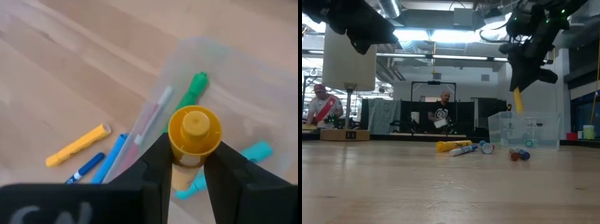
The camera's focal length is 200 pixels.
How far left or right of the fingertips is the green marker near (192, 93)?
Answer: 0.7 inches right
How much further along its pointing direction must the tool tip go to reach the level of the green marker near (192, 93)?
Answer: 5.7 inches
